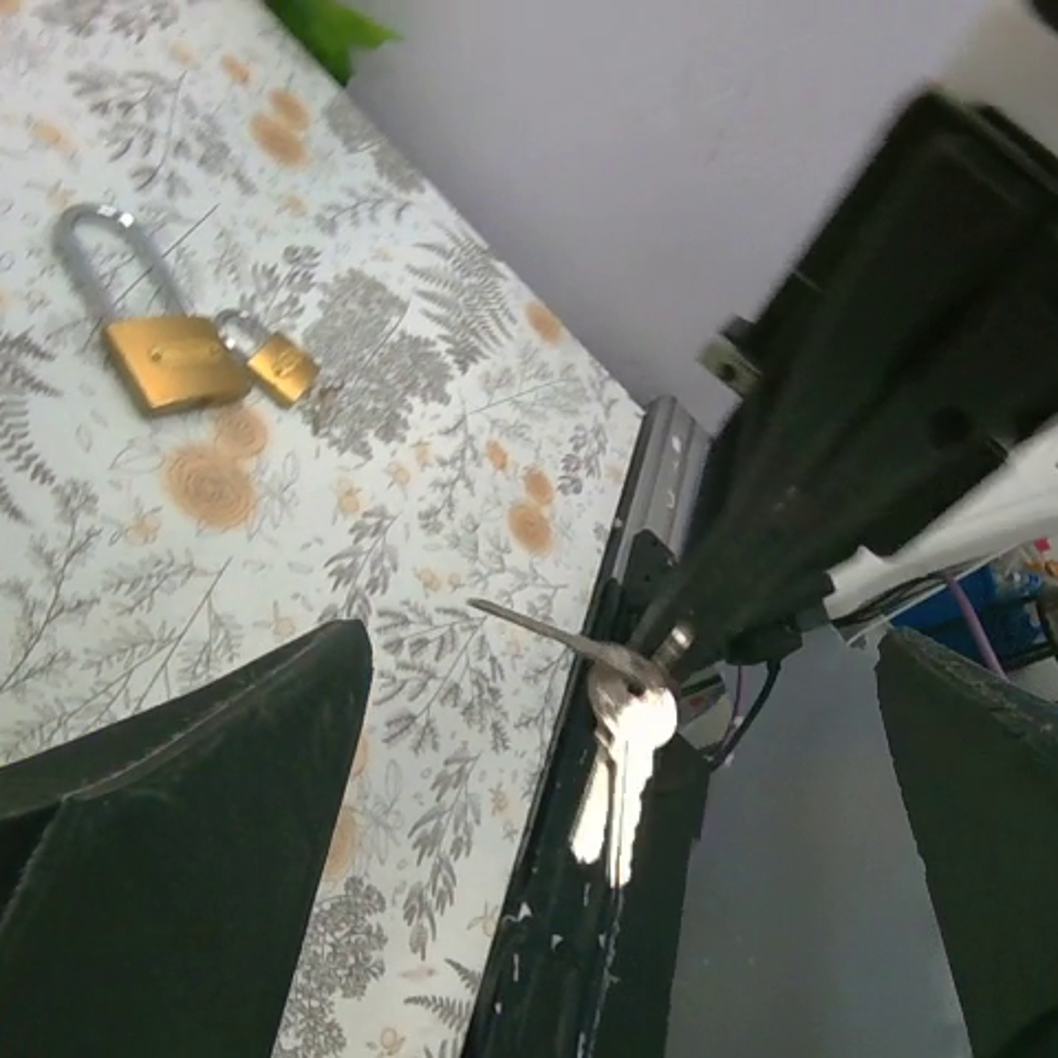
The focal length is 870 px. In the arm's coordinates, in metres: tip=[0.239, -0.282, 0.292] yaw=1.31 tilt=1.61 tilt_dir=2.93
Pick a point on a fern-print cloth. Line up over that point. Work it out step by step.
Fern-print cloth: pixel (128, 556)
Where the gripper would land: (43, 968)
Error right in the picture ≈ -0.038 m, ignoring height (the point only appears right of the landing spot because of the viewpoint)
Error up in the picture ≈ 0.158 m
Picture right, in the arm's axes = (cos(yaw), sin(yaw)) = (cos(1.31), sin(1.31)) = (0.258, 0.966)
Picture up, in the arm's axes = (-sin(yaw), cos(yaw)) = (-0.966, 0.258)
Move = error right × picture right + error up × picture up = -0.038 × (0.258, 0.966) + 0.158 × (-0.966, 0.258) = (-0.162, 0.004) m
New position = tip + move = (0.239, -0.282) + (-0.162, 0.004) = (0.077, -0.278) m
Length of the move = √((-0.162)² + 0.004²) = 0.162 m
Lined up before the move (within 0.02 m)? 0.162 ≥ 0.02, so no
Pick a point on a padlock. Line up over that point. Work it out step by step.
Padlock: pixel (173, 362)
Where the gripper would land: (43, 968)
Error right in the picture ≈ -0.064 m, ignoring height (the point only appears right of the landing spot because of the viewpoint)
Error up in the picture ≈ 0.253 m
Picture right, in the arm's axes = (cos(yaw), sin(yaw)) = (cos(1.31), sin(1.31)) = (0.258, 0.966)
Picture up, in the arm's axes = (-sin(yaw), cos(yaw)) = (-0.966, 0.258)
Move = error right × picture right + error up × picture up = -0.064 × (0.258, 0.966) + 0.253 × (-0.966, 0.258) = (-0.261, 0.003) m
New position = tip + move = (0.239, -0.282) + (-0.261, 0.003) = (-0.022, -0.279) m
Length of the move = √((-0.261)² + 0.003²) = 0.261 m
Lined up before the move (within 0.02 m)? 0.261 ≥ 0.02, so no
